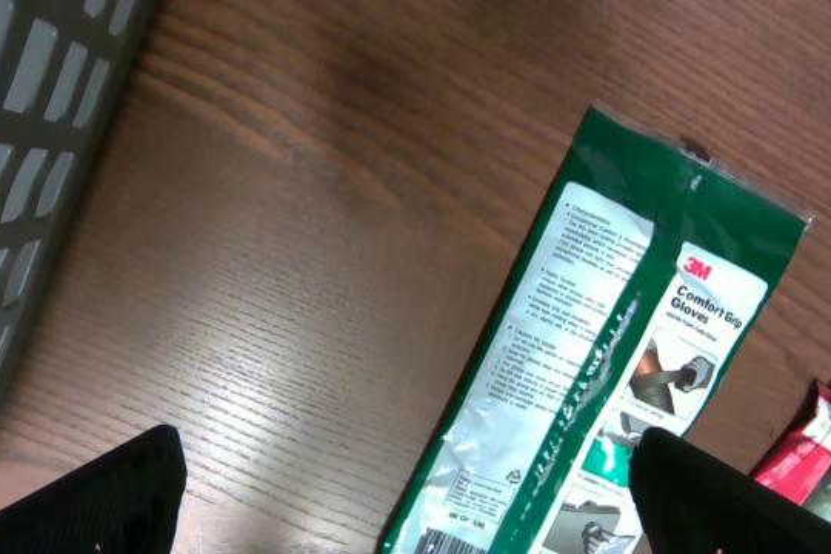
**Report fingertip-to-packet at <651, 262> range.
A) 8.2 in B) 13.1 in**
A) 8.2 in

